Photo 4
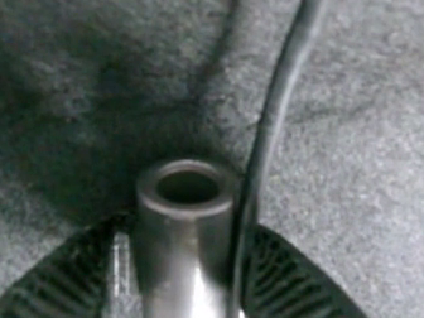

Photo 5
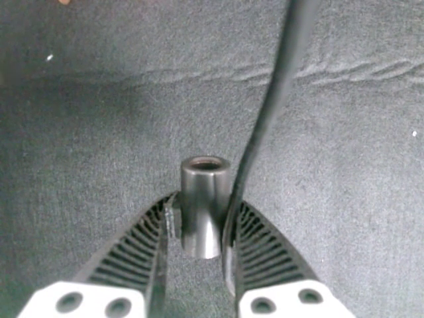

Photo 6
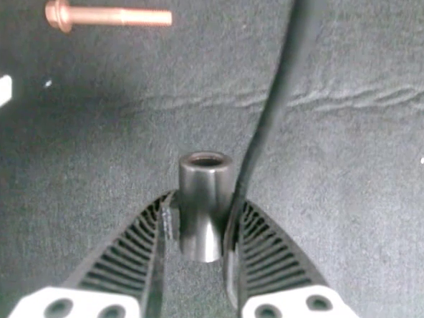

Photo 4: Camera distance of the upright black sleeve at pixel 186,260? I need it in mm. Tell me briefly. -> 112 millimetres, roughly.
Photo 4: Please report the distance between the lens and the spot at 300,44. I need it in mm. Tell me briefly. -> Close to 110 millimetres.
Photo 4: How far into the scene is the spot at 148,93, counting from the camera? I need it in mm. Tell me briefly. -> About 116 millimetres from the camera.
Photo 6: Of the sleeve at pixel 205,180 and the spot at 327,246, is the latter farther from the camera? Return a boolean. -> True
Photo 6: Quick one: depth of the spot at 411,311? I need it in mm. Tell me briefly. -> Roughly 234 millimetres from the viewpoint.
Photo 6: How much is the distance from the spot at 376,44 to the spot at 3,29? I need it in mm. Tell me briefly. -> Close to 260 millimetres.
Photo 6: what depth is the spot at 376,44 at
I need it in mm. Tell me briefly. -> 222 millimetres, roughly.
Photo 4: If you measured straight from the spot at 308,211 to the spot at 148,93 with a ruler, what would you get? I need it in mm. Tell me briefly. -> Roughly 46 millimetres.
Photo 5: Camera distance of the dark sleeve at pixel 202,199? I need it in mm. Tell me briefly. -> 118 millimetres.
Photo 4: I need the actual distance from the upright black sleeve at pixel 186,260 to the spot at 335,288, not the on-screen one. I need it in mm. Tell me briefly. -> approx 28 millimetres
